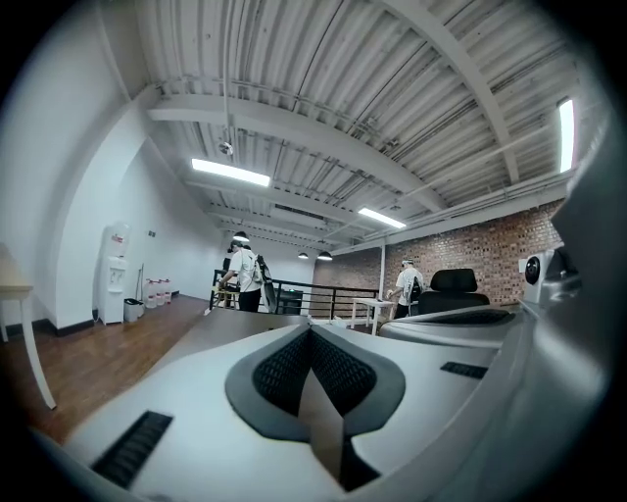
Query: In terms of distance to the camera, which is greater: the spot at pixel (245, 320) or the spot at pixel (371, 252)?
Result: the spot at pixel (371, 252)
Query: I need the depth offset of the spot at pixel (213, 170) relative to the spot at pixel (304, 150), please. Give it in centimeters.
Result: -31 centimetres
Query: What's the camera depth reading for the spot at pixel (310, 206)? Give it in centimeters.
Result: 353 centimetres
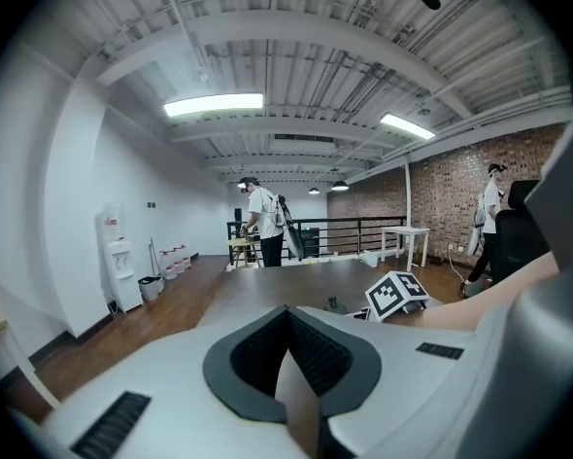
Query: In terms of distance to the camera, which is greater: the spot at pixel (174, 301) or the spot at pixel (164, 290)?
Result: the spot at pixel (164, 290)
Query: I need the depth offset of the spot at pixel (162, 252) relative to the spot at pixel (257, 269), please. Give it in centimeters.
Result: 142 centimetres
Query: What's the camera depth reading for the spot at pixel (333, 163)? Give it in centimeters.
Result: 453 centimetres
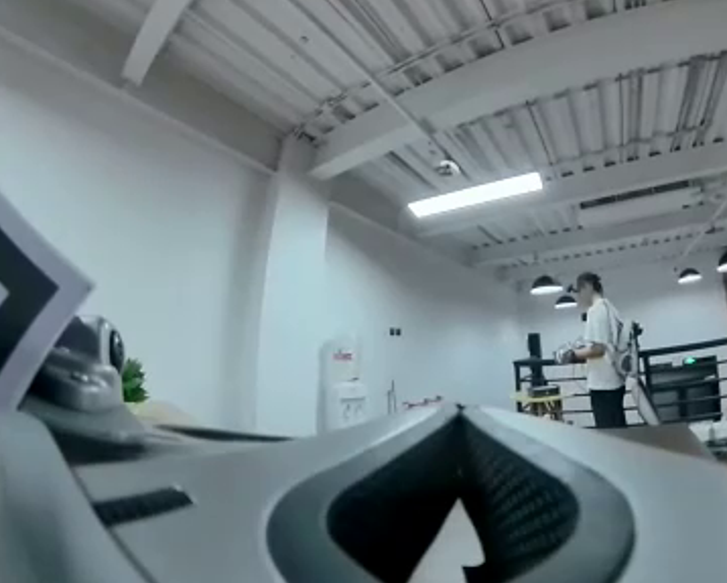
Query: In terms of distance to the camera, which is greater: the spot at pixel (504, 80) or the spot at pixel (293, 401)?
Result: the spot at pixel (293, 401)
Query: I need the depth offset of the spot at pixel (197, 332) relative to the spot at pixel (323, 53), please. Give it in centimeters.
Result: 52 centimetres
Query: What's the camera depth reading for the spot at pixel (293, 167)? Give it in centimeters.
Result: 262 centimetres
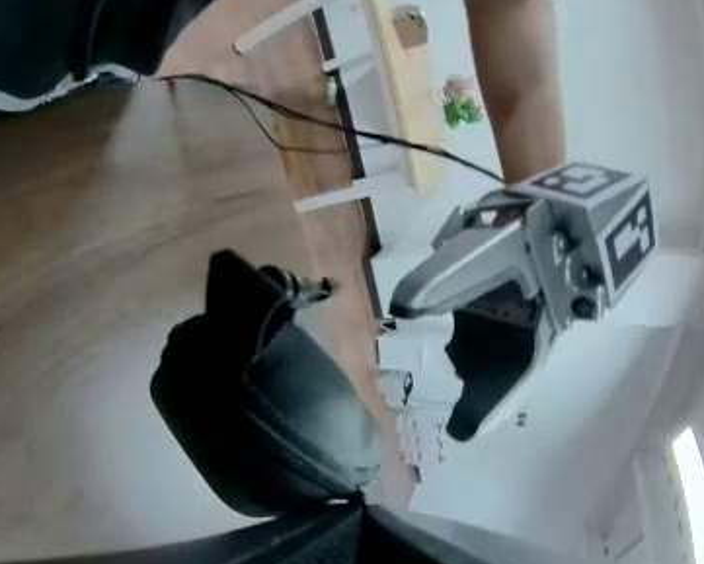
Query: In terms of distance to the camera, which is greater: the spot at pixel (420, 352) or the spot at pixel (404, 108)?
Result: the spot at pixel (420, 352)
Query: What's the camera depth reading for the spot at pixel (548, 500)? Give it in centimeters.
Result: 269 centimetres
